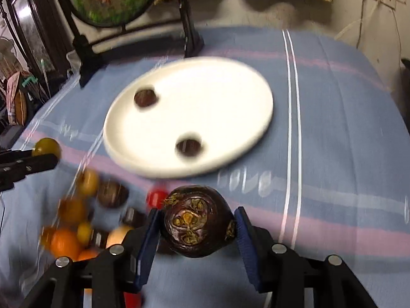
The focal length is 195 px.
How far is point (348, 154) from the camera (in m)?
0.192
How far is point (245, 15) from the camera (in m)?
0.784
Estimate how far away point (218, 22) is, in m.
0.863
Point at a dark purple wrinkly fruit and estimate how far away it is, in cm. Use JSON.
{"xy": [196, 225], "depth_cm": 10.1}
